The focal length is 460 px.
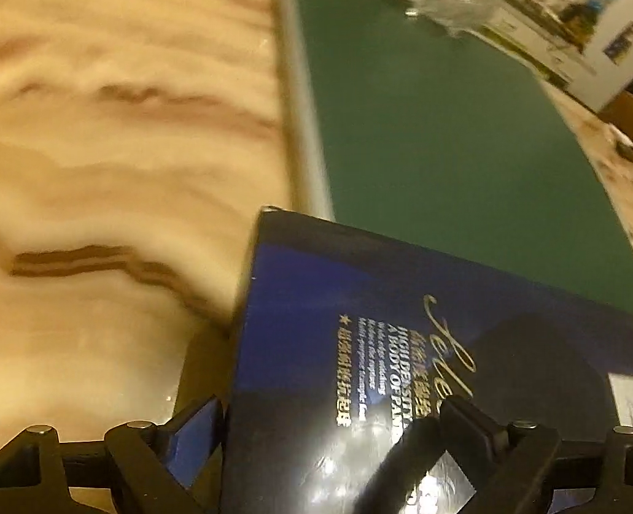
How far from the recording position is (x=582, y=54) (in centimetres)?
223.9

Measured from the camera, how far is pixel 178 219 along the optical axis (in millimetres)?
262

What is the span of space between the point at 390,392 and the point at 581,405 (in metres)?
0.085

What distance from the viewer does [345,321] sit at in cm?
16.5

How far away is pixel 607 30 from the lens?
87.70 inches

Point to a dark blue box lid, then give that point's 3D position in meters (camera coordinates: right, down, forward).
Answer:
(443, 340), at (0.049, 0.031, 0.170)

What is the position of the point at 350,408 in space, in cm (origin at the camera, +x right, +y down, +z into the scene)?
(1.1, 4.8, 14.0)

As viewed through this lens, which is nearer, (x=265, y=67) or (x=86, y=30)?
(x=86, y=30)

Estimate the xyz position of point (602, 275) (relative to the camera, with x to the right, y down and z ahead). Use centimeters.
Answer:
(33.6, 1.6, 46.7)

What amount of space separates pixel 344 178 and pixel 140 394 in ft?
0.680

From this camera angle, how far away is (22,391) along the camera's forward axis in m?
0.172

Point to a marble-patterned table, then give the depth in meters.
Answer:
[44,173], 0.236 meters

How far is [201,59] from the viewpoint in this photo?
357 mm

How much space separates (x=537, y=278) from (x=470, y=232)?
0.085 metres

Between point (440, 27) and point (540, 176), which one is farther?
point (440, 27)

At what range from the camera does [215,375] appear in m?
0.222

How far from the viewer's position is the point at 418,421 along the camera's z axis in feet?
0.468

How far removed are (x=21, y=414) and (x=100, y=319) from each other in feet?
0.206

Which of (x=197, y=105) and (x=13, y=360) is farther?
(x=197, y=105)

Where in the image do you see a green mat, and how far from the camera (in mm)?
(443, 142), 434 mm
